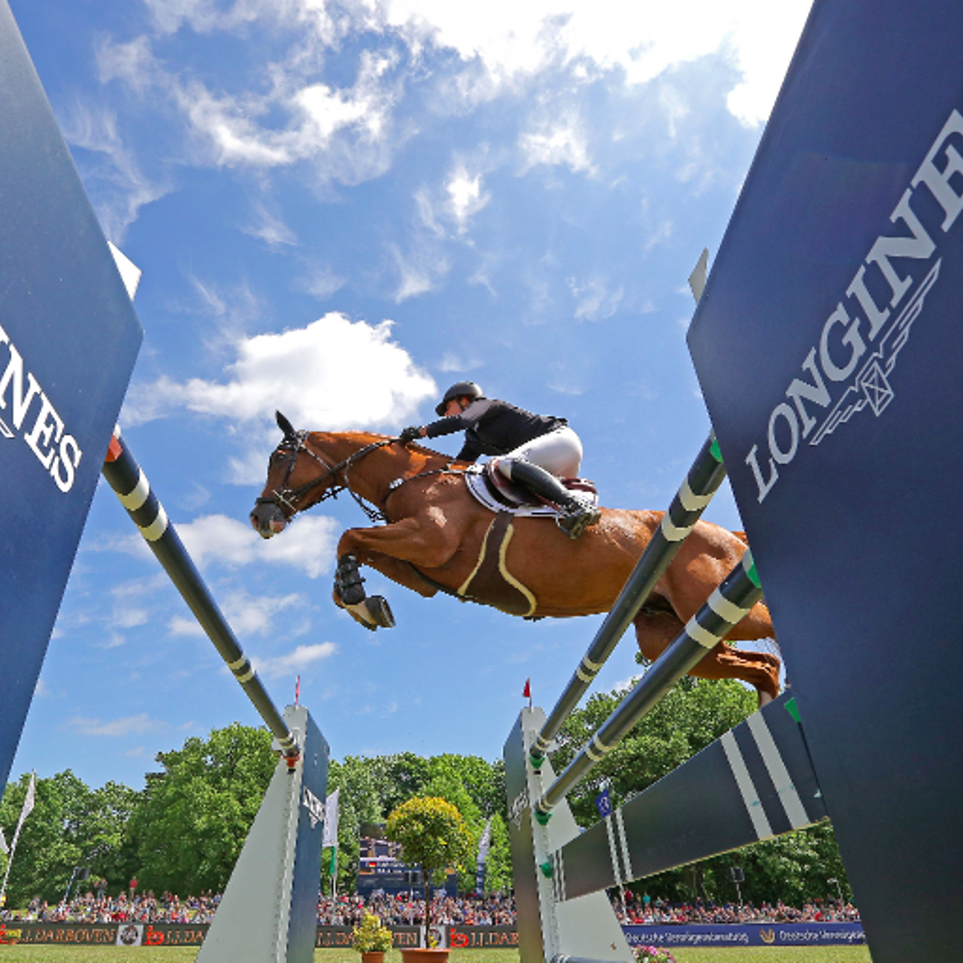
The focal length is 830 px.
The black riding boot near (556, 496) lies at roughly 3.6 m from the camera.
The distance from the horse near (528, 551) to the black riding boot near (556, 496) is 0.3 m.
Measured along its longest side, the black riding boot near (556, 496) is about 0.4 m.
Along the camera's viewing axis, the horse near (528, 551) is 3.6 m out.
